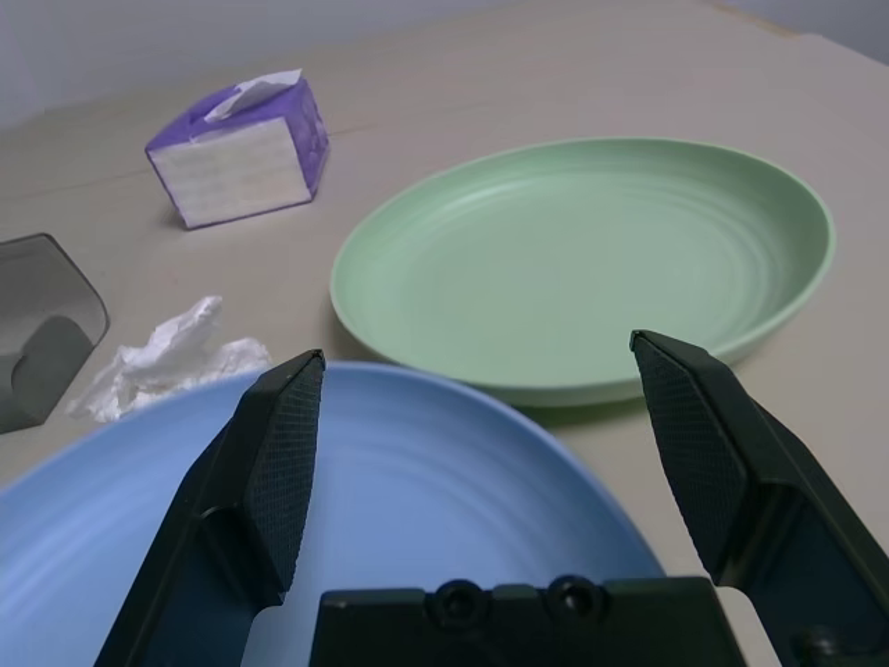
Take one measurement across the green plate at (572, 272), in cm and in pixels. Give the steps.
Real span ≈ 19.0 cm
Edge pixels: (334, 304), (834, 239)
Apparent span = sqrt((834 - 334)^2 + (304 - 239)^2) = 504 px
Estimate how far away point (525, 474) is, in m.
0.155
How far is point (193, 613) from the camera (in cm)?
7.3
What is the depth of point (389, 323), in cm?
24.2
